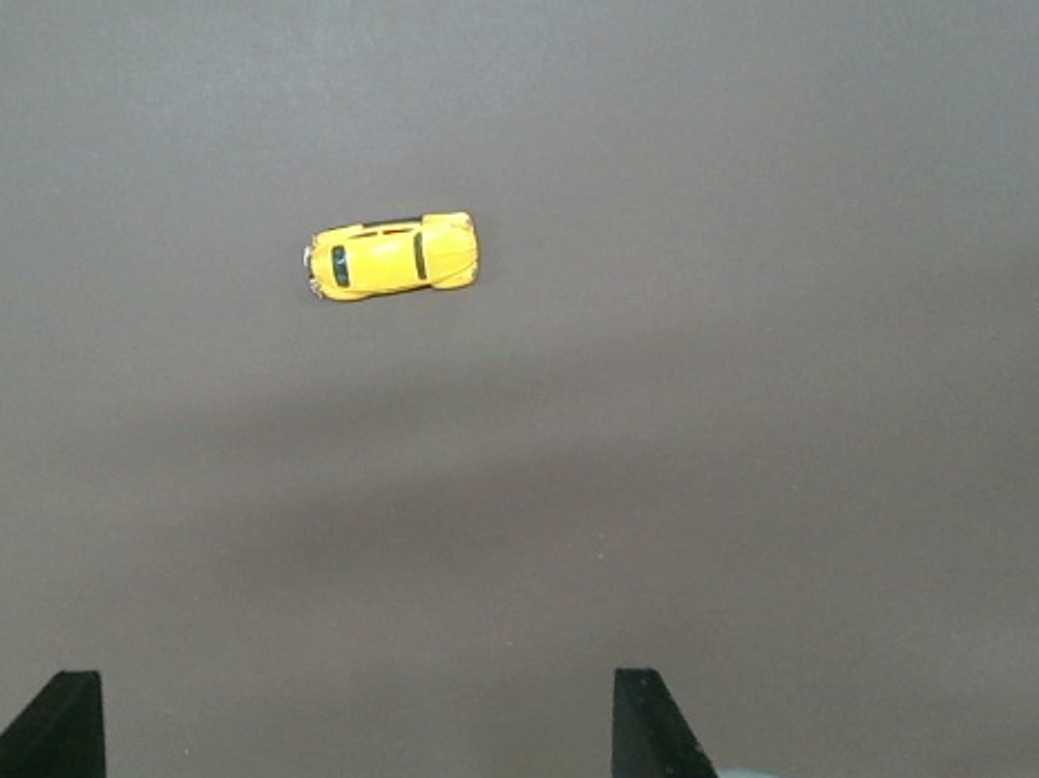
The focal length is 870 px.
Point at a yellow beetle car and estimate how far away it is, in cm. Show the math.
Position in the image: (372, 258)
Edges: (305, 267), (478, 246)
Span in the image = √((478 - 305)² + (267 - 246)²) = 174 px
Physical span ≈ 11.0 cm
Depth = focal length × physical span / span in the image = 870 × 11.0 / 174 = 55.0 cm
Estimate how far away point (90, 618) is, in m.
0.610
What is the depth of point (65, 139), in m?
0.542
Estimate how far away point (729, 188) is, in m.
0.566
